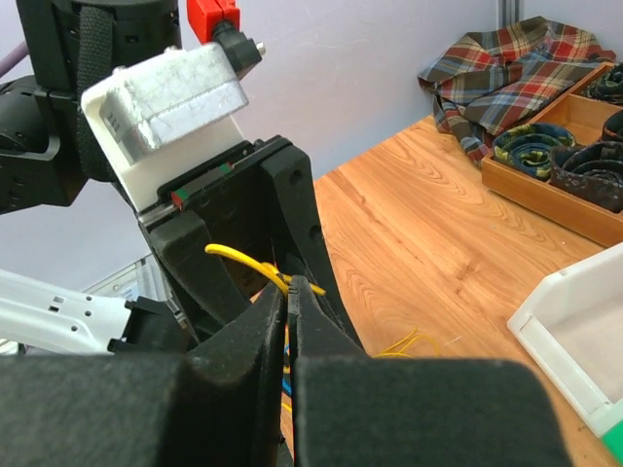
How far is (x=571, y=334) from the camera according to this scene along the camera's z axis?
42.5 cm

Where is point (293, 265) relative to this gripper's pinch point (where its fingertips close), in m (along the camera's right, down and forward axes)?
(-0.002, -0.003, 0.066)

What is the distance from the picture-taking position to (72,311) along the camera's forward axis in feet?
1.298

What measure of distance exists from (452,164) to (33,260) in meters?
0.692

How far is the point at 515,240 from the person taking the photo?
527 millimetres

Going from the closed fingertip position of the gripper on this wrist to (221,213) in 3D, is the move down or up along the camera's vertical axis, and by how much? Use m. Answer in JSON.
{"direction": "up", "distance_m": 0.028}

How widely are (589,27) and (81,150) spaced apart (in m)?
0.776

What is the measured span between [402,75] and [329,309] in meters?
0.657

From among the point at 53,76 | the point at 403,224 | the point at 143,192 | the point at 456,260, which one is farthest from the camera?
the point at 403,224

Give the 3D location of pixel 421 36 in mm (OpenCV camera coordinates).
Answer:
(194, -347, 732)

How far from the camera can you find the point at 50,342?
0.384 meters

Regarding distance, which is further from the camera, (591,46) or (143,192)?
(591,46)

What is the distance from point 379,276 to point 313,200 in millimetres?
371

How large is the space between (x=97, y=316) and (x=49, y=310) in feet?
0.138

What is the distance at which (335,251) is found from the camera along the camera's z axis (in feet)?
2.011

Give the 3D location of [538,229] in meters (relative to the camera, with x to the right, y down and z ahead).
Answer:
(0.287, -0.006, 0.528)

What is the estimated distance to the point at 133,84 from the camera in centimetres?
13.2

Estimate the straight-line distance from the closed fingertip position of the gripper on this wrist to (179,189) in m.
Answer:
0.067

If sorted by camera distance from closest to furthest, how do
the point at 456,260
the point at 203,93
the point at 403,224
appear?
the point at 203,93, the point at 456,260, the point at 403,224

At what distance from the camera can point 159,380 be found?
0.109 feet

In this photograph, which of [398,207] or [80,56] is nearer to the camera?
[80,56]

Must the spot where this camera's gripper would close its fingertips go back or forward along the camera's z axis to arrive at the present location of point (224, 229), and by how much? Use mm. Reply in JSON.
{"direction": "forward", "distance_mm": 46}

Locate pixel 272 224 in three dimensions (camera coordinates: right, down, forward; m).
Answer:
(-0.020, -0.005, 0.211)

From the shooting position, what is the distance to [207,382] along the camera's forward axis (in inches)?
1.68

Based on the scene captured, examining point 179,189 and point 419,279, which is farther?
point 419,279

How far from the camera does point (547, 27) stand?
27.16 inches

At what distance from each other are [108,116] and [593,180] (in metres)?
0.485
